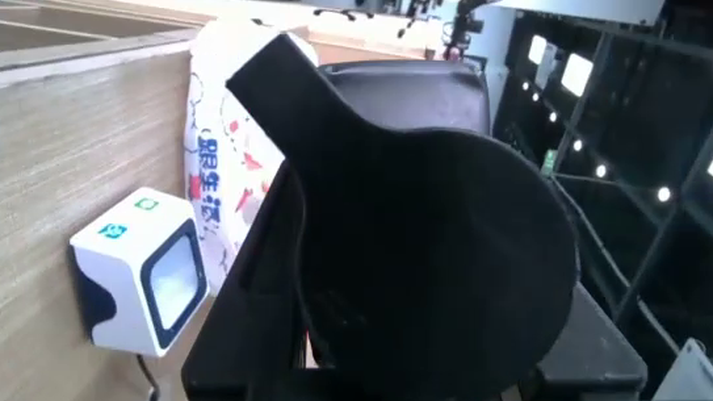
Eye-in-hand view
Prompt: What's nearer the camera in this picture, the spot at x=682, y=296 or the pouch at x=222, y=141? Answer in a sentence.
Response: Of the spot at x=682, y=296 and the pouch at x=222, y=141, the camera is closer to the pouch at x=222, y=141.

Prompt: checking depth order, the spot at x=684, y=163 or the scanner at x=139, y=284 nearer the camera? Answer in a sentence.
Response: Of the spot at x=684, y=163 and the scanner at x=139, y=284, the one in front from the camera's view is the scanner at x=139, y=284.

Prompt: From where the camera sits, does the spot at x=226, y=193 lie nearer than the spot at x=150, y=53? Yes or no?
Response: no

